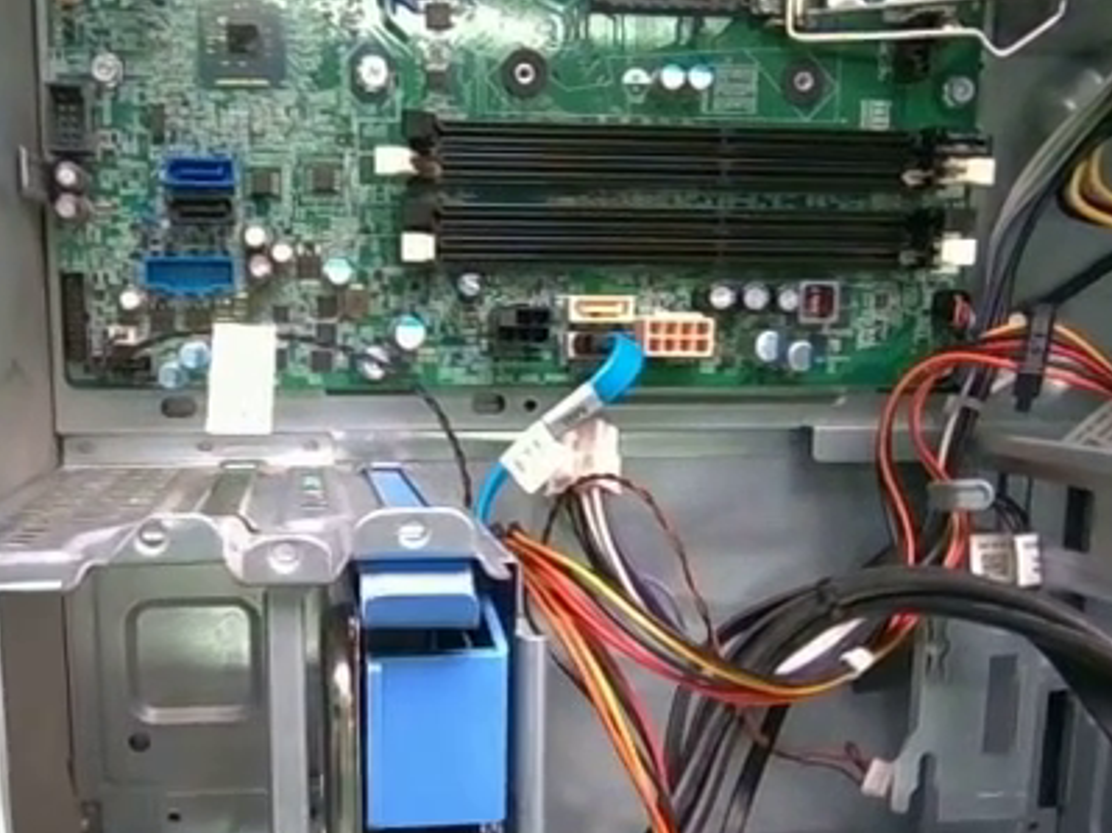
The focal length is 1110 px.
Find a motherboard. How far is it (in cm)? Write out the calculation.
Position in the image: (458, 110)
Opposite edges: (43, 114), (974, 114)
Apparent size = 974 − 43 = 931 px
Real size ≈ 24.5 cm
Depth = focal length × real size ÷ apparent size = 1110 × 24.5 ÷ 931 = 29.2 cm
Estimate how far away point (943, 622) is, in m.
0.277
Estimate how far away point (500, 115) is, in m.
0.285
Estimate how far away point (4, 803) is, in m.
0.149
